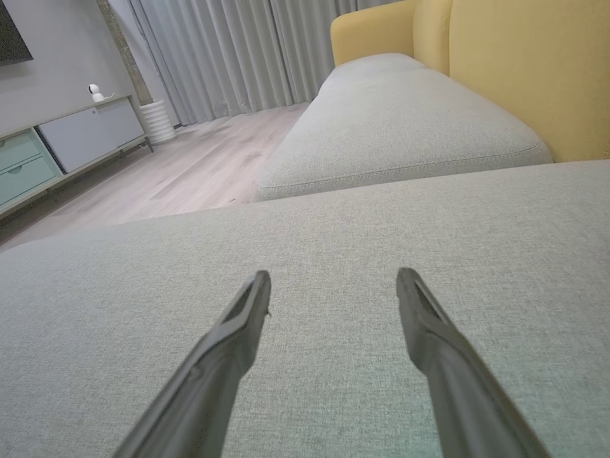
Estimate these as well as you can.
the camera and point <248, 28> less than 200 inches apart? yes
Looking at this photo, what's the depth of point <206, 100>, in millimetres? 3741 millimetres
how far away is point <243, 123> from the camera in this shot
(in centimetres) 323.8 centimetres
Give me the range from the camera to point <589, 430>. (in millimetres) 120 millimetres
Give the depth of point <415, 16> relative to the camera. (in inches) 82.8 inches
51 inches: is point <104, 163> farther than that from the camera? yes
